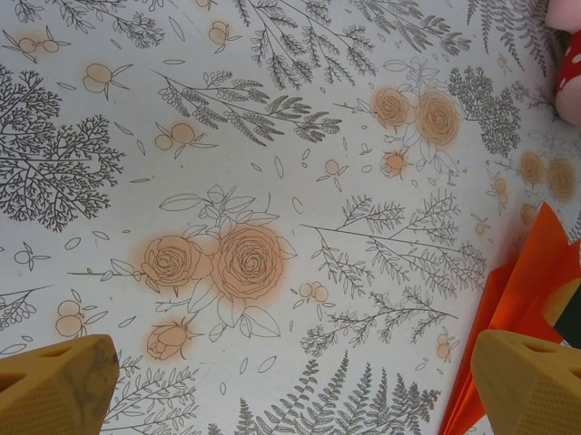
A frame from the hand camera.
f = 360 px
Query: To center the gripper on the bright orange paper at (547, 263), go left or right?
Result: right
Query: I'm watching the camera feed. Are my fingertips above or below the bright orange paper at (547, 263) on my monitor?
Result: below
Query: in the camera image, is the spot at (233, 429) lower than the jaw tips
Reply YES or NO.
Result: YES
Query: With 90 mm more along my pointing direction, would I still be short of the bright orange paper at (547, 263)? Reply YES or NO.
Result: YES
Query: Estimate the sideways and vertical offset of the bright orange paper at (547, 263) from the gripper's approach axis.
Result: right by 199 mm and down by 78 mm
